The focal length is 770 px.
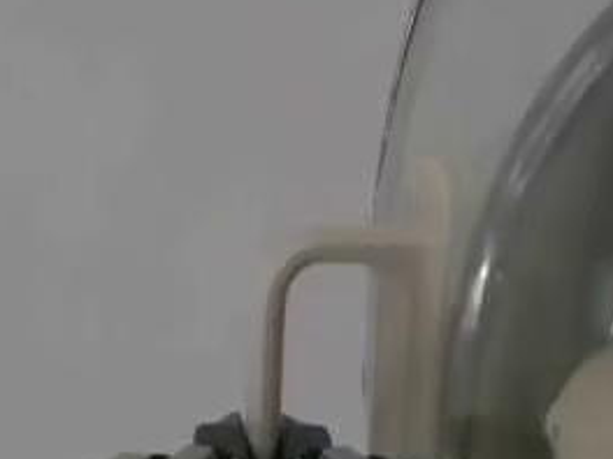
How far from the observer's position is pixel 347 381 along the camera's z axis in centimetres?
50.1

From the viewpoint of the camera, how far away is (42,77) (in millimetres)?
441

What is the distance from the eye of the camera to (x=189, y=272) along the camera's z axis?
1.540 feet

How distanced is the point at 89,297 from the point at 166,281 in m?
0.05

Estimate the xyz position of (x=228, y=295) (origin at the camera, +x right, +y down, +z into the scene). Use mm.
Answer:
(-50, 42, 476)

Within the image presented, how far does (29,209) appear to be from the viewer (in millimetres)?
449

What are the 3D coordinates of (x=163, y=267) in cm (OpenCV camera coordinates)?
(-8.9, 2.4, 46.7)

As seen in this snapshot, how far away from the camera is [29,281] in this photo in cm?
45.6

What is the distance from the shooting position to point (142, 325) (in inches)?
18.56

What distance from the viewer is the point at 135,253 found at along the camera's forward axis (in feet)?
1.52

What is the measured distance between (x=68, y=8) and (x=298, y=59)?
13.9 centimetres

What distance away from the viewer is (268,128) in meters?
0.46

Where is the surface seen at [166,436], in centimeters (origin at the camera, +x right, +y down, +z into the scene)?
(-9.2, 13.5, 48.6)

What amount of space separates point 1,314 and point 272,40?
23.6cm

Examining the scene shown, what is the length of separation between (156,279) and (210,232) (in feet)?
0.14

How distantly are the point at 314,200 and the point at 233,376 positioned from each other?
0.405 feet

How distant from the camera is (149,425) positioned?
0.48 meters
